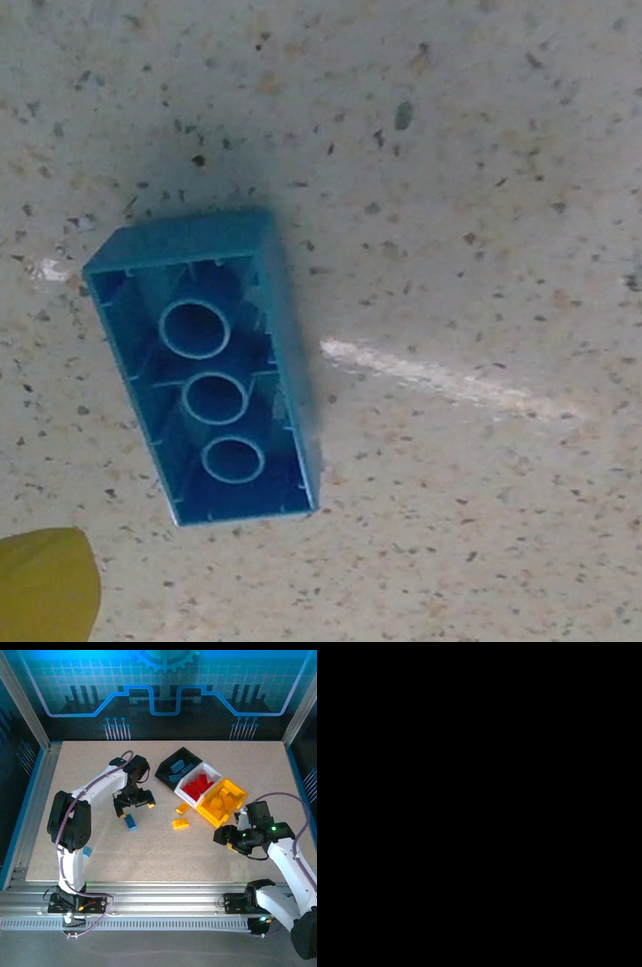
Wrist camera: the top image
To be level with the blue brick located at (205, 368), the gripper must still advance 4.4 cm.
To line the gripper up with the blue brick located at (205, 368), it should move 4.3 cm left and 0.6 cm up.
